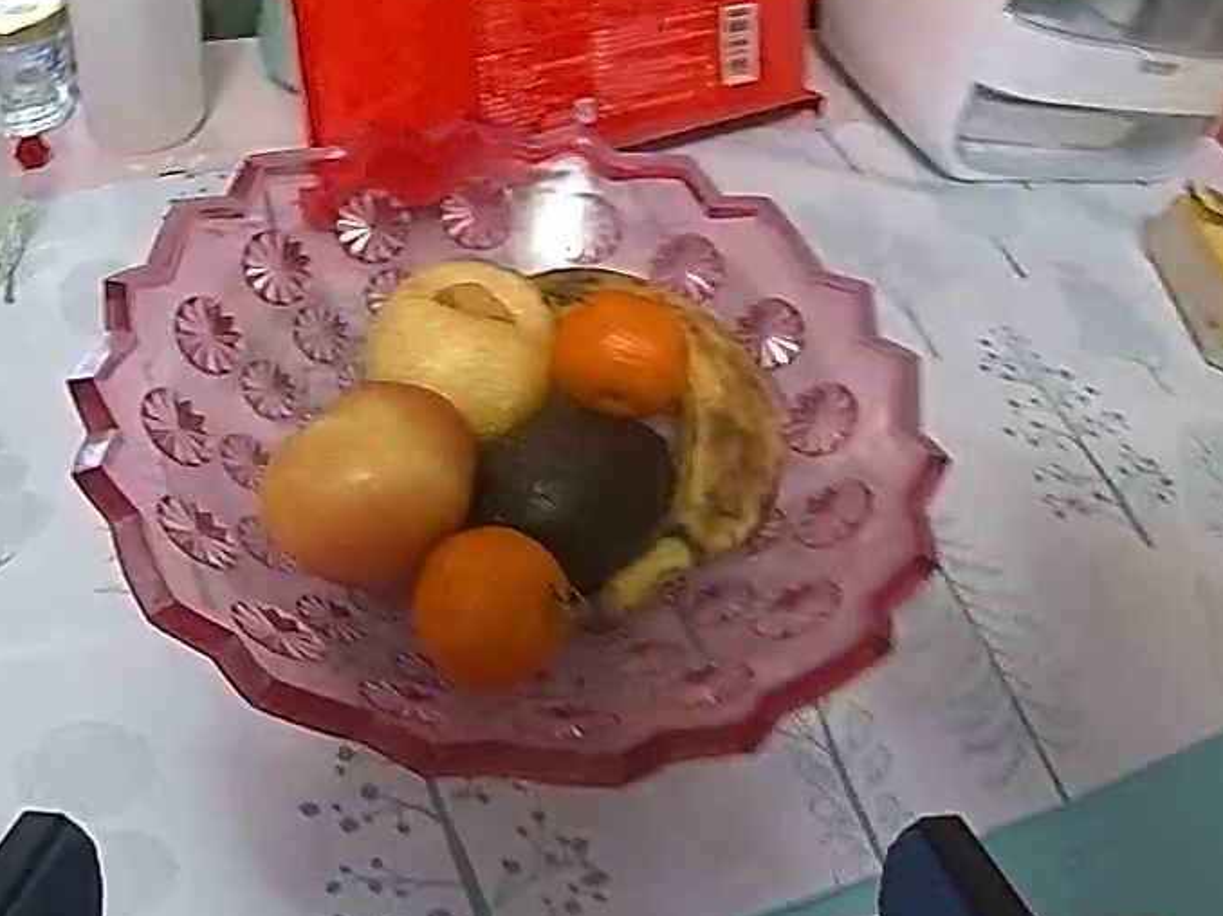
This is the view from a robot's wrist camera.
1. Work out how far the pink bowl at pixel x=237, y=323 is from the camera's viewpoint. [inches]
about 15.1 inches
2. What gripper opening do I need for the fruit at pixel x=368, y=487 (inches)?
about 2.5 inches
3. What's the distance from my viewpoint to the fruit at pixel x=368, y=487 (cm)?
about 31.3 centimeters
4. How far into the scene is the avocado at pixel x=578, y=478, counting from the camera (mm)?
about 344 millimeters
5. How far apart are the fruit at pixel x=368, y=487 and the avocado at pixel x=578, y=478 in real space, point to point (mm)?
about 69 millimeters
